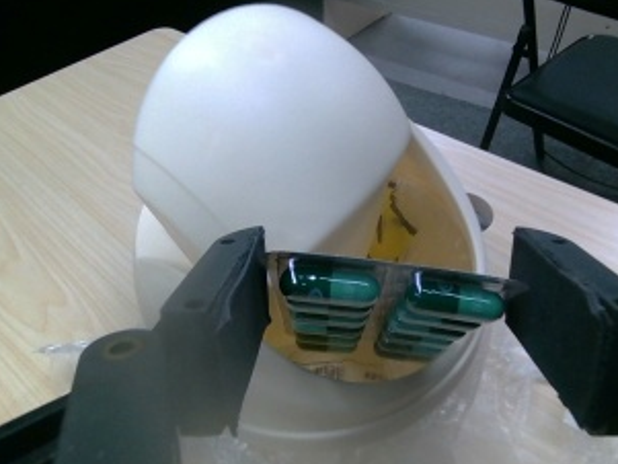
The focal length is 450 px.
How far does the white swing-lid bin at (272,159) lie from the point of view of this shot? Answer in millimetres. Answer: 128 millimetres
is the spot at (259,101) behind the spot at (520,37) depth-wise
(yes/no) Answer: No
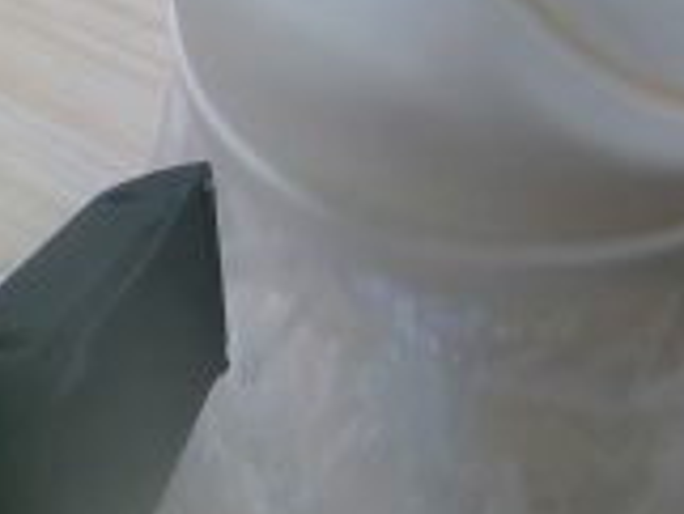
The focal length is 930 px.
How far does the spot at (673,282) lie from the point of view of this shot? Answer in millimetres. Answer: 140 millimetres
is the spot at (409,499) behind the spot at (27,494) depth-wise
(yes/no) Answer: Yes
